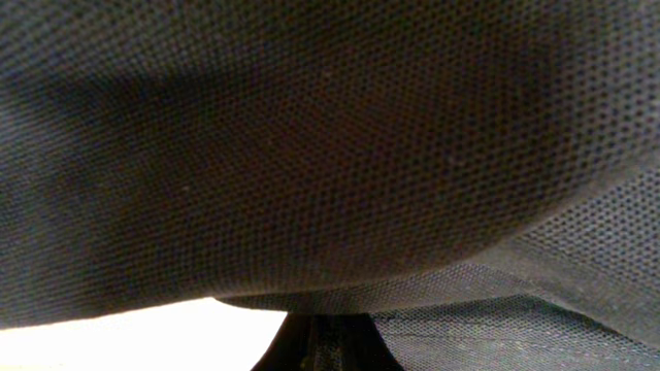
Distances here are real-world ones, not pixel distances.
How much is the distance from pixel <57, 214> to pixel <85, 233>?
0.008 m.
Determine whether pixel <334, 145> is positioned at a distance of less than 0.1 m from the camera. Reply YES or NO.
YES.
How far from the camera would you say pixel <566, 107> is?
0.048 m.
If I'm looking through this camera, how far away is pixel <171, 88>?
0.063 m.
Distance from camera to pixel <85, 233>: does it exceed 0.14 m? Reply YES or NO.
NO.
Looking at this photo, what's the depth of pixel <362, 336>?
0.065 m.
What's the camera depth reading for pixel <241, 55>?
0.061 m.
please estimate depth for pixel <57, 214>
0.067 m.
